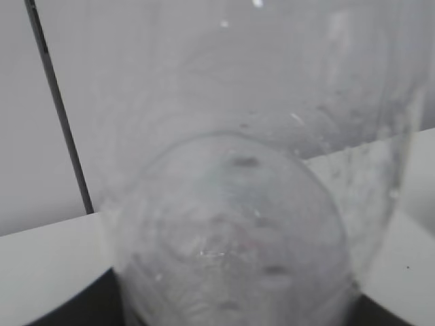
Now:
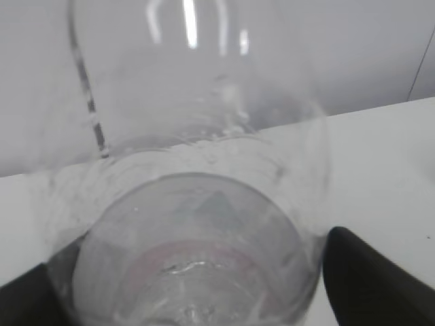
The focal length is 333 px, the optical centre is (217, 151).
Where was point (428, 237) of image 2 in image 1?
[410, 267]
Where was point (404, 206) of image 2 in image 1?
[384, 240]
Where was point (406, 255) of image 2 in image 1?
[391, 286]
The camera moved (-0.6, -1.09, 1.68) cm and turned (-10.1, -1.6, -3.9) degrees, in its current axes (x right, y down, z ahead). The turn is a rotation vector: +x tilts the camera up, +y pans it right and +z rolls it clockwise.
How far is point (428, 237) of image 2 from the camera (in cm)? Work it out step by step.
Same point in image 1: (410, 267)
Lens distortion: small
With the camera's turn undone = (410, 267) rotated by (10.1, 1.6, 3.9) degrees = (407, 218)
Disparity in x = 407 − 428 = -21 px
Pixels from centre = 407 − 217 = 190 px
Depth = (focal length × move right − pixels from centre × move ahead) / disparity = (333 × (-0.6) − 190 × 1.68) / (-21) = (-199.8 − 319.2) / (-21) = -519 / (-21) = 24.7 cm
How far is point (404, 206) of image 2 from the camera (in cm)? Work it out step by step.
Same point in image 1: (384, 240)
Lens distortion: small
With the camera's turn undone = (384, 240) rotated by (10.1, 1.6, 3.9) degrees = (386, 191)
Disparity in x = 386 − 404 = -18 px
Pixels from centre = 386 − 217 = 169 px
Depth = (focal length × move right − pixels from centre × move ahead) / disparity = (333 × (-0.6) − 169 × 1.68) / (-18) = (-199.8 − 283.92) / (-18) = -483.72 / (-18) = 26.9 cm
